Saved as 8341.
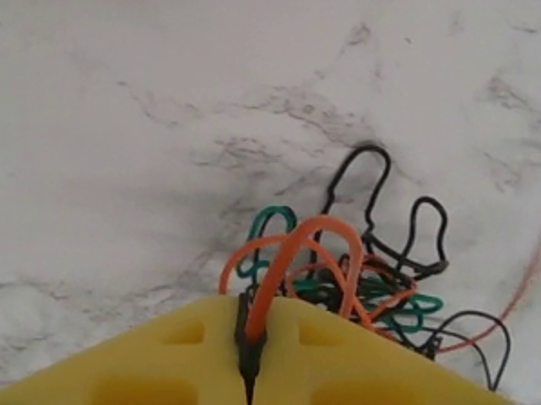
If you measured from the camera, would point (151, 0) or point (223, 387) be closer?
Point (223, 387)
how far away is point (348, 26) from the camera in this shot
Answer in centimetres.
~32 centimeters
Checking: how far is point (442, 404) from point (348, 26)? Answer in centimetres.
~27 centimeters
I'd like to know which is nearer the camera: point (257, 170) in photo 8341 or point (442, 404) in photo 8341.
Point (442, 404) in photo 8341
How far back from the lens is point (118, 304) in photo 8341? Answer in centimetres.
~28 centimeters
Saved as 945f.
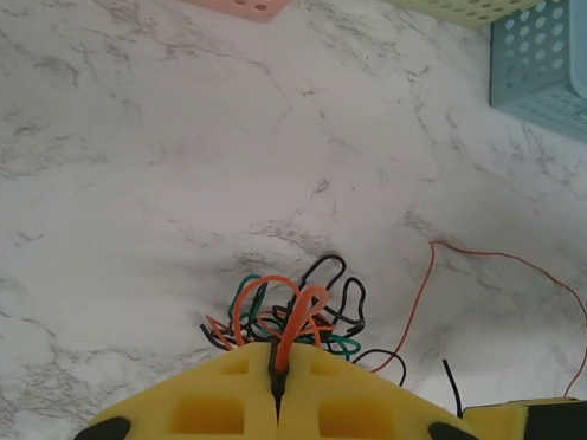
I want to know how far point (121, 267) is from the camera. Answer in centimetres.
~27 centimeters
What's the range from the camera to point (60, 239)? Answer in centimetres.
~26 centimeters
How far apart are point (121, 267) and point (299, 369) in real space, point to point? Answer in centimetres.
~22 centimeters
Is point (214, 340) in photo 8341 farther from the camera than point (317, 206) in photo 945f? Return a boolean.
False
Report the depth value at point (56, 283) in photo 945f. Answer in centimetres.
~25 centimeters
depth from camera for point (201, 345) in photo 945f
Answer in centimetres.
~29 centimeters
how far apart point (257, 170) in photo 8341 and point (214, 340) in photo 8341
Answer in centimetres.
~23 centimeters
